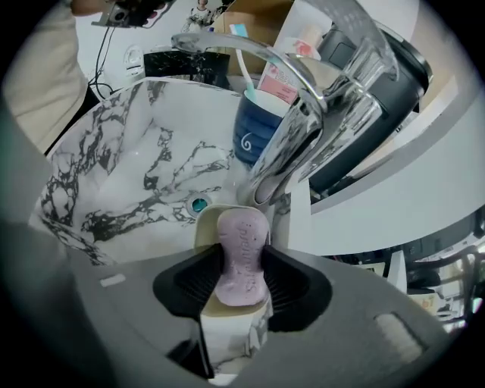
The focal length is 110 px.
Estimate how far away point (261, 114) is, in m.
0.103
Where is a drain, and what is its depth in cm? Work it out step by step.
Position in the image: (198, 201)
Endpoints: (187, 212), (205, 195)
Apparent size = sqrt((205 - 187)^2 + (212 - 195)^2) = 25 px
Physical size: about 5.7 cm
Distance from the camera = focal length * physical size / apparent size = 110 * 5.7 / 25 = 25.1 cm
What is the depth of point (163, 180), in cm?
25.1
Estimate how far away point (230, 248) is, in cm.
10.1
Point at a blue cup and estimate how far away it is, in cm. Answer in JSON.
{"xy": [258, 119], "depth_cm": 10.9}
